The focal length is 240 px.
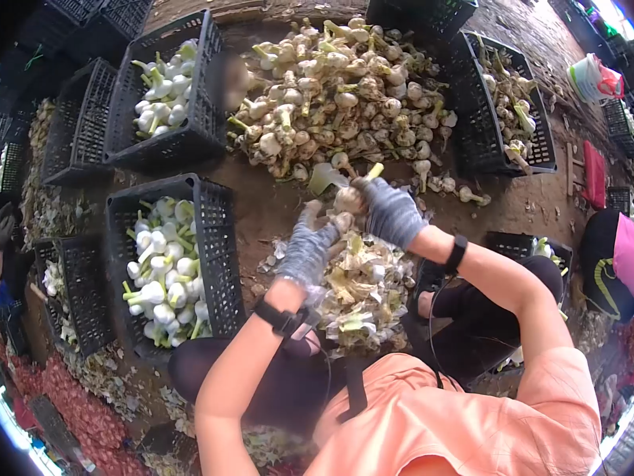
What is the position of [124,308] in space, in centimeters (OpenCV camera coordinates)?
(-52.5, 18.6, 48.7)

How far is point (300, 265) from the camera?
309 millimetres

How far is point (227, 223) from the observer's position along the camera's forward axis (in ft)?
2.159

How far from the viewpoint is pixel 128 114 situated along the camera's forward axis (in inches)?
19.66

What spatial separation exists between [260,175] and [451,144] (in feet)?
2.011

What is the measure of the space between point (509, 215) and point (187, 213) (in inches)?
42.43

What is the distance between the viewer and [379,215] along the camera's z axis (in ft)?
1.171

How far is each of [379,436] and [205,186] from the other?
553 mm

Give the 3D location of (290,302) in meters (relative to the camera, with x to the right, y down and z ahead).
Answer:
(-0.035, 0.084, 0.310)

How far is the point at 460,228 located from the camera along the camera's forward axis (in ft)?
2.268

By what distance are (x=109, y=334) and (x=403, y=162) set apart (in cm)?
133.3

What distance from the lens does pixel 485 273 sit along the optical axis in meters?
0.282

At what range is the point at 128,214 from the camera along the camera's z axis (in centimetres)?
54.2

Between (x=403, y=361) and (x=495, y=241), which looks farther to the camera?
(x=495, y=241)

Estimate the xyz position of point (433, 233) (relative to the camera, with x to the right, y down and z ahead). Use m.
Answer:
(0.169, -0.007, 0.328)

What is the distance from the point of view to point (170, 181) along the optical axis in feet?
1.484

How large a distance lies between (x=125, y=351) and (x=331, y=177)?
112.7 cm

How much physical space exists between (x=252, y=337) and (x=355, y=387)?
0.805 feet

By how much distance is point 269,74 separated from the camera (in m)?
0.645
